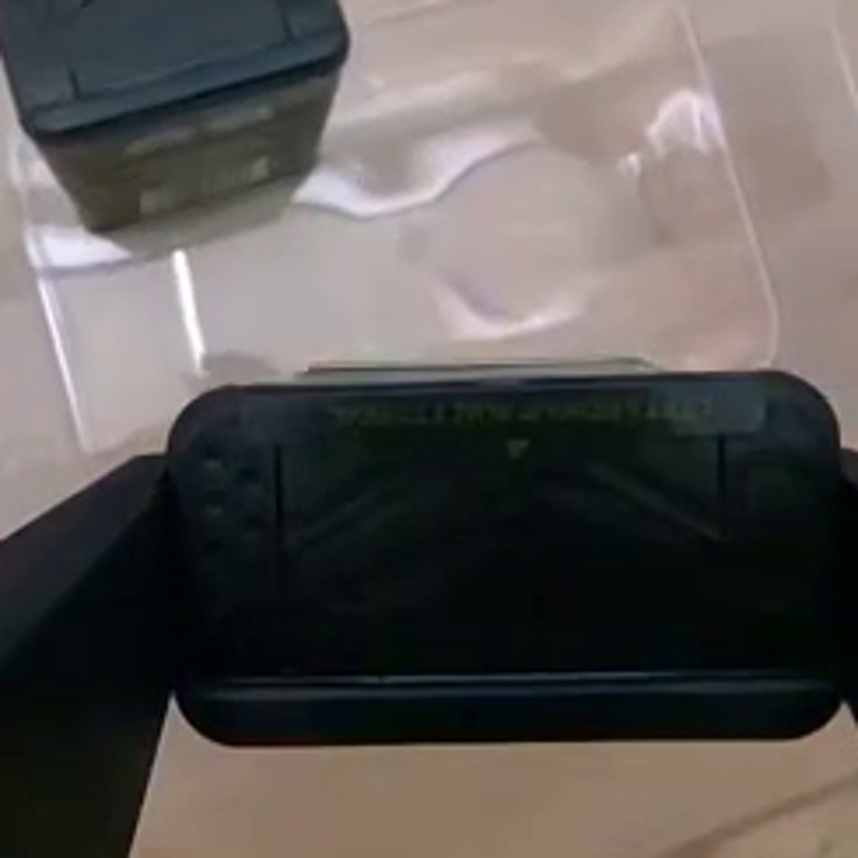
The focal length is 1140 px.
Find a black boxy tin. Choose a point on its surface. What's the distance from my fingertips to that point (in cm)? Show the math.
Where the fingertips would meet: at (479, 510), depth: about 11.0 cm
Black boxy tin: at (173, 33), depth: about 19.1 cm
Ahead = object depth - fingertip depth = 19.1 - 11.0 = 8.1 cm
Right of the fingertips: about -4.4 cm
Down from the fingertips: about -6.6 cm
Total distance = sqrt(ahead^2 + right^2 + down^2) = sqrt(8.1^2 + (-4.4)^2 + (-6.6)^2) = 11.3 cm
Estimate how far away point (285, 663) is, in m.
0.09
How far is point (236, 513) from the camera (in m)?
0.09
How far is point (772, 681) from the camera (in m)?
0.09
